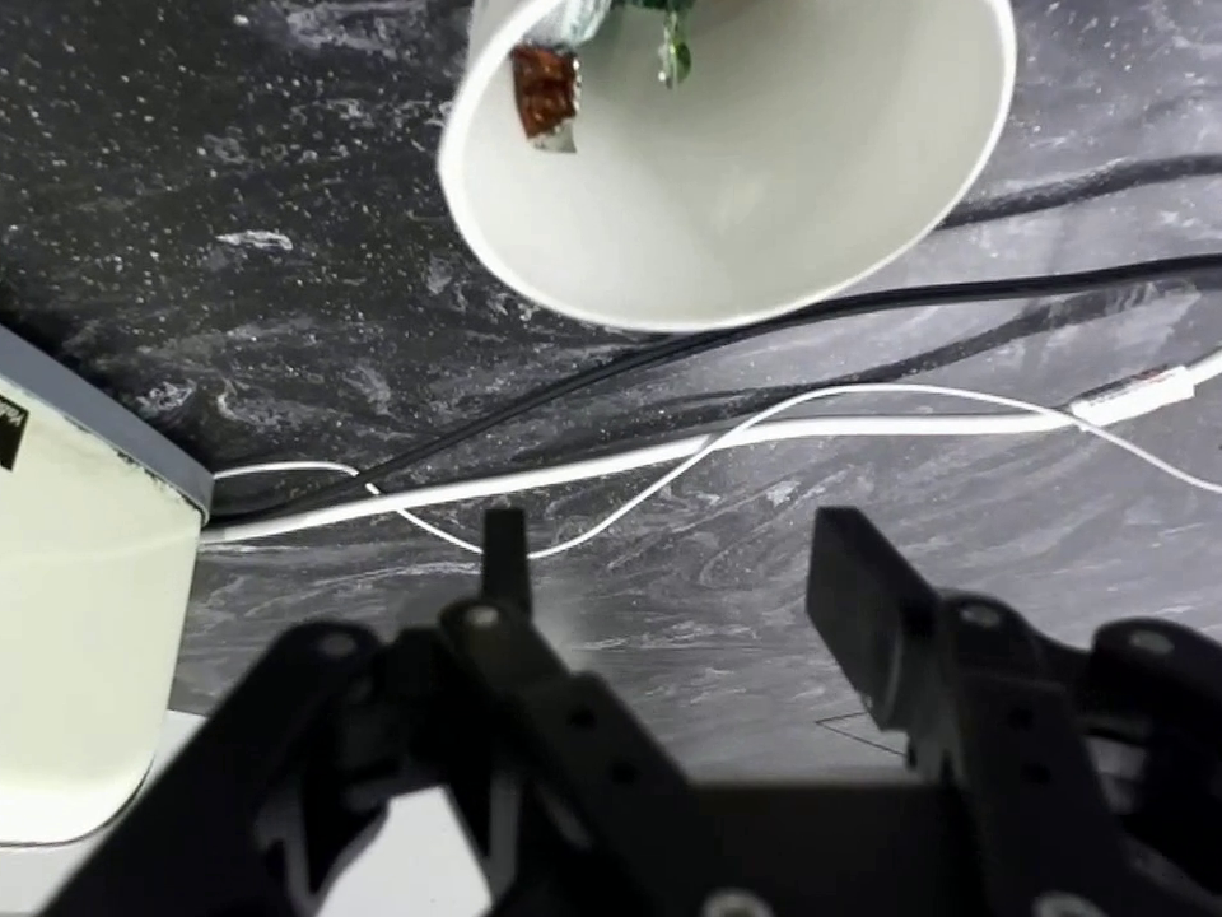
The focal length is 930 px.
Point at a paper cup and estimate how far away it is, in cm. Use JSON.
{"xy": [733, 243], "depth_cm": 18.3}
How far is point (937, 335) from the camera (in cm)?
38.8
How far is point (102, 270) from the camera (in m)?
0.33
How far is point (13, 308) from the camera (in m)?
0.34
